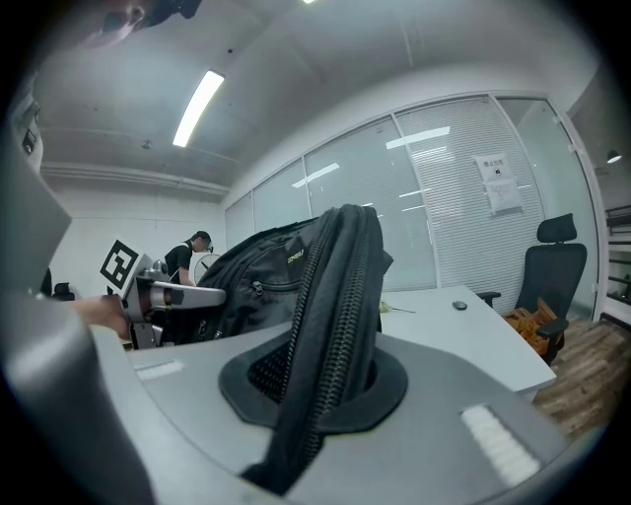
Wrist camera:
sensor-to-point [328, 292] distance:
0.08 m
point [366, 188] z-depth:
1.27 m
point [373, 191] camera distance:
1.23 m
point-to-point distance point [377, 145]–point [187, 182]:
3.03 m
est. distance point [373, 191] to point [366, 188]:
0.07 m
point [292, 168] camera range:
1.77 m
